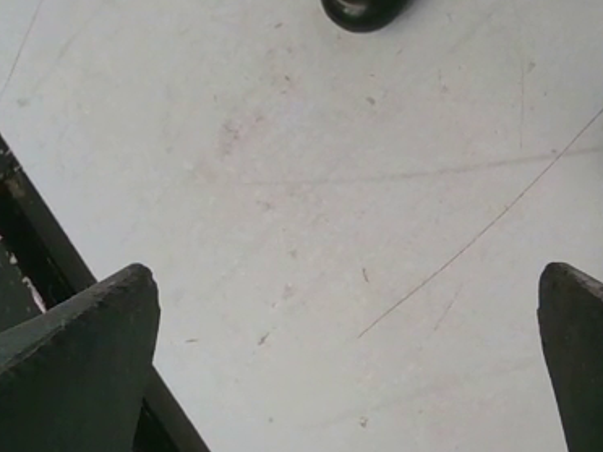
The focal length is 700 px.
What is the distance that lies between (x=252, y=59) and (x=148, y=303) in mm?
205

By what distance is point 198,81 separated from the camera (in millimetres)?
344

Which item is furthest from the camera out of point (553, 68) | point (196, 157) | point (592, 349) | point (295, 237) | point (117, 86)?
point (117, 86)

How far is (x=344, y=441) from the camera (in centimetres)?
30.6

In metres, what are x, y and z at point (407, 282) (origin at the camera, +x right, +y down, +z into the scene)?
(0.045, 0.024, 0.295)

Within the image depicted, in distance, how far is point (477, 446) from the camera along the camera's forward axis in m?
0.281

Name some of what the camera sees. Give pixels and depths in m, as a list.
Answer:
- pale worktop [141,31]: 0.360 m

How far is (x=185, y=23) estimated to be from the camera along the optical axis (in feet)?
1.141

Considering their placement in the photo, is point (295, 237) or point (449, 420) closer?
point (449, 420)

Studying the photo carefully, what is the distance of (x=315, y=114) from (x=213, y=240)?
78 mm

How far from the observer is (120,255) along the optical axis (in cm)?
36.1

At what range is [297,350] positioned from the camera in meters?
0.317

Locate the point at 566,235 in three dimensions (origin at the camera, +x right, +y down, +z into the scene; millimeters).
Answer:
(104, 4, 267)

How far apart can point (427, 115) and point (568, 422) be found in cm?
18.5

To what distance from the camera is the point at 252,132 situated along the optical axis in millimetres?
330

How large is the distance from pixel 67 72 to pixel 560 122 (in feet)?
0.845

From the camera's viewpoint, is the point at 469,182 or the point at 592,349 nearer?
the point at 592,349

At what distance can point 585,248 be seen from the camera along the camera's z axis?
0.263 metres
